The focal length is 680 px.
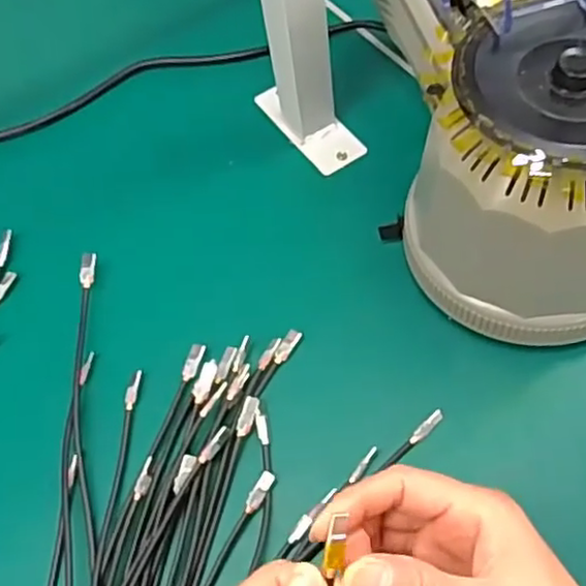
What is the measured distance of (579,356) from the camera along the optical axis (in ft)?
1.29

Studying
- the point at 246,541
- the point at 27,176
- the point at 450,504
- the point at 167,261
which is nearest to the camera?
the point at 450,504

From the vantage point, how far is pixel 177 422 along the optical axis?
0.41 m

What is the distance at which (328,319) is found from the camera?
1.476 ft

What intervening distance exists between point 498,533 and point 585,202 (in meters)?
0.17

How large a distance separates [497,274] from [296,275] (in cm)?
14.0

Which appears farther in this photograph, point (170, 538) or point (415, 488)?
point (170, 538)

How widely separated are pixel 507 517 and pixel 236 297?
0.25 meters

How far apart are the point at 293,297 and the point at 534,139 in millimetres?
199

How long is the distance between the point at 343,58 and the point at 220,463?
34.7 centimetres

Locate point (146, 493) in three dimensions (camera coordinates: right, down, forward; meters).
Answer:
(-0.082, 0.114, 0.391)

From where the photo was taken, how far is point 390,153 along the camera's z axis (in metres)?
0.50

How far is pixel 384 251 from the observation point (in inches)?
18.02

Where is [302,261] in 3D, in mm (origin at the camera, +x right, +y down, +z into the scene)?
(8, -21, 469)

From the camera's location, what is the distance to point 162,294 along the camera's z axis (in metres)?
0.46

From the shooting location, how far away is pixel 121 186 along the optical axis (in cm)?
51.0

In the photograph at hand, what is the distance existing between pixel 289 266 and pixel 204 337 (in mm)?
76

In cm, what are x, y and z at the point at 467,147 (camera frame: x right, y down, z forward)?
(8.9, -7.3, 34.1)

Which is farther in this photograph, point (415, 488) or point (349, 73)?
point (349, 73)

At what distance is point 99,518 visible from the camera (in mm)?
389

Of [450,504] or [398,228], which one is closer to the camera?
[450,504]

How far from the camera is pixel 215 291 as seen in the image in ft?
1.52

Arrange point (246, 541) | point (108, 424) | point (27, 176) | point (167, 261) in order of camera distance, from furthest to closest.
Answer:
point (27, 176) → point (167, 261) → point (108, 424) → point (246, 541)
